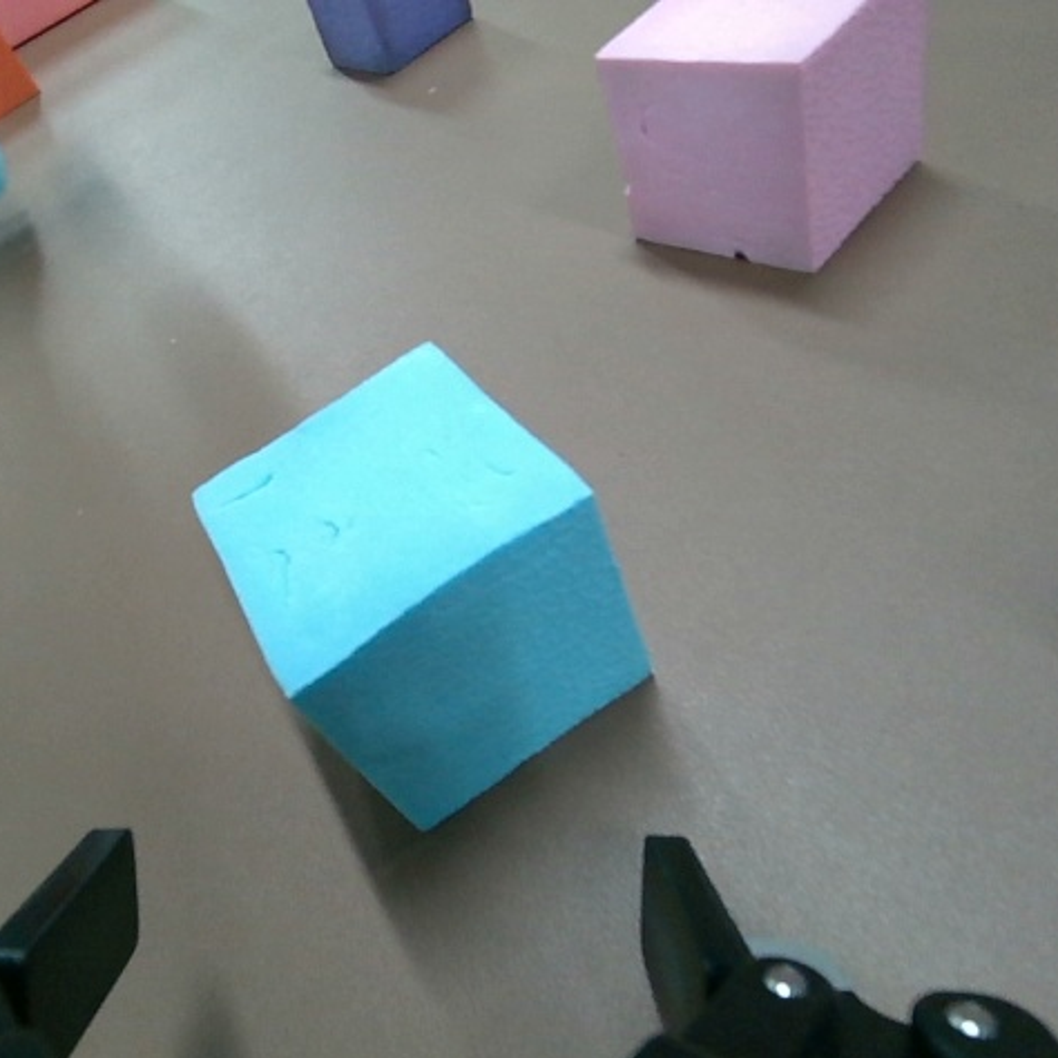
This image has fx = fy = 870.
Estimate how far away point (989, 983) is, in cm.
13.2
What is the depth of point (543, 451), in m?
0.153
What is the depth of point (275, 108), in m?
0.481
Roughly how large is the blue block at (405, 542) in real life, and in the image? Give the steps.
Actual size ≈ 8.4 cm
Edges: (319, 413), (542, 747)
Size in the image = √((542 − 319)² + (747 − 413)²) = 402 px
